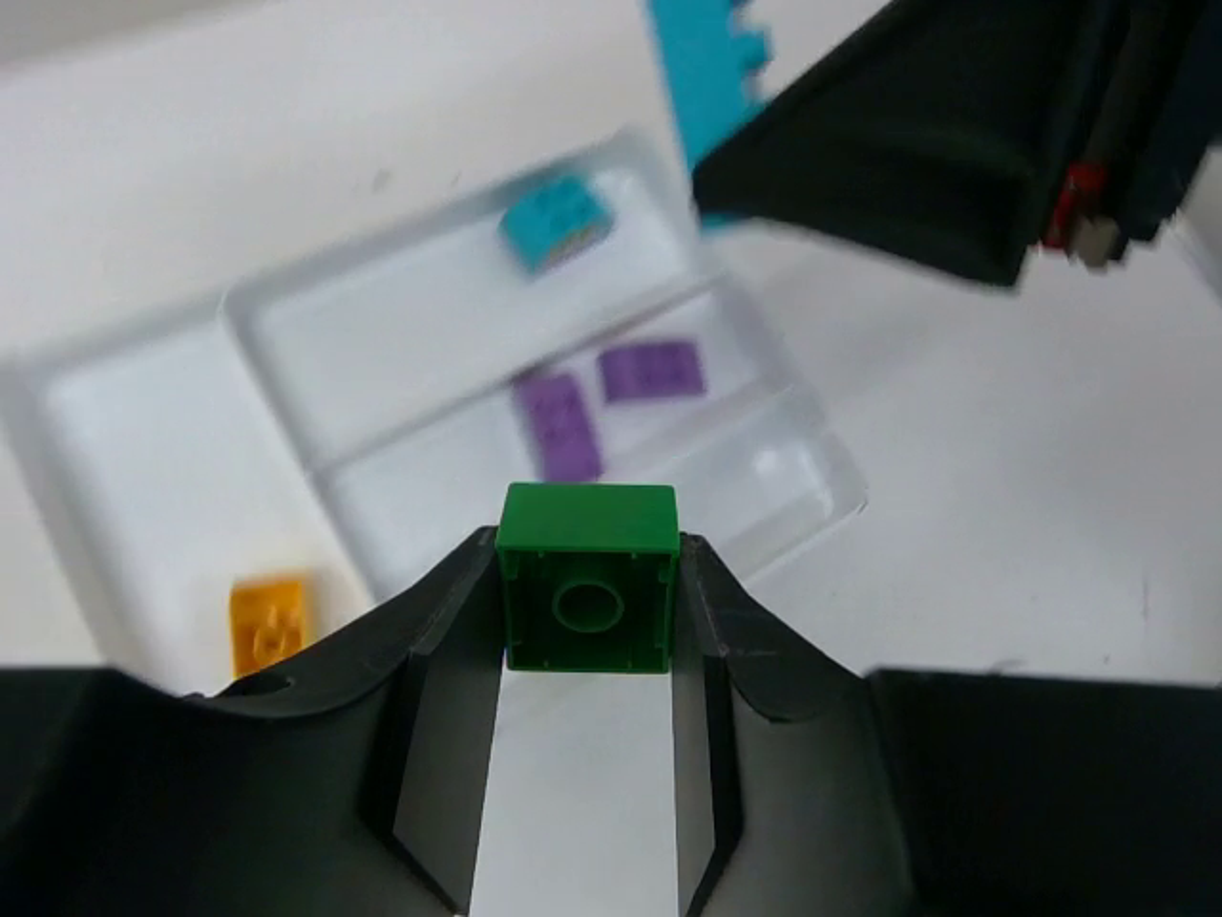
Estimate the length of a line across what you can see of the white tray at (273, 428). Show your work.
Physical size ≈ 39.3 cm
Edges: (73, 587), (759, 327)
Size in pixels = sqrt((759 - 73)^2 + (587 - 327)^2) = 734 px
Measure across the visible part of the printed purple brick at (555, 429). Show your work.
Physical size ≈ 3.1 cm
Edges: (533, 437), (589, 419)
Size in pixels = sqrt((589 - 533)^2 + (437 - 419)^2) = 59 px
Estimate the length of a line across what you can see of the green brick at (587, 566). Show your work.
Physical size ≈ 3.6 cm
Edges: (585, 671), (589, 486)
Size in pixels = sqrt((589 - 585)^2 + (671 - 486)^2) = 185 px
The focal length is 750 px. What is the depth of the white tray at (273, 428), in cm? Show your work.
Distance = focal length * physical size / size in pixels = 750 * 39.3 / 734 = 40.2 cm
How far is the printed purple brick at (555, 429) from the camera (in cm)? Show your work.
Distance = focal length * physical size / size in pixels = 750 * 3.1 / 59 = 39.4 cm
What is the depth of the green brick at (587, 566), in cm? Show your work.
Distance = focal length * physical size / size in pixels = 750 * 3.6 / 185 = 14.6 cm
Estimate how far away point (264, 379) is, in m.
0.401
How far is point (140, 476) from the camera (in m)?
0.378
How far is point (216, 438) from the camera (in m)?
0.391
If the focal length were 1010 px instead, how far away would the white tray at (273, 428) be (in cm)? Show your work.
Distance = focal length * physical size / size in pixels = 1010 * 39.3 / 734 = 54.1 cm
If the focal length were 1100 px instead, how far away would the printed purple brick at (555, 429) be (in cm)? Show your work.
Distance = focal length * physical size / size in pixels = 1100 * 3.1 / 59 = 57.8 cm
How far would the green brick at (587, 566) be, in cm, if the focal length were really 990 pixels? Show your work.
Distance = focal length * physical size / size in pixels = 990 * 3.6 / 185 = 19.3 cm
